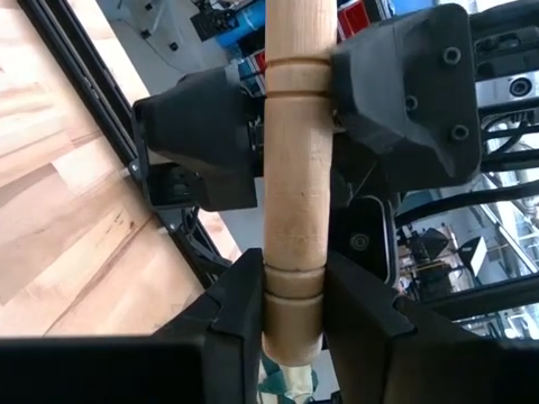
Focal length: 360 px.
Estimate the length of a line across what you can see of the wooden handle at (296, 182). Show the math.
Actual size ≈ 1.6 cm
Edges: (265, 182), (330, 183)
Apparent size = √((330 − 265)² + (183 − 182)²) = 65 px
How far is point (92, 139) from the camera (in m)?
0.507
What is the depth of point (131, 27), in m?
2.363
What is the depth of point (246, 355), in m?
0.069
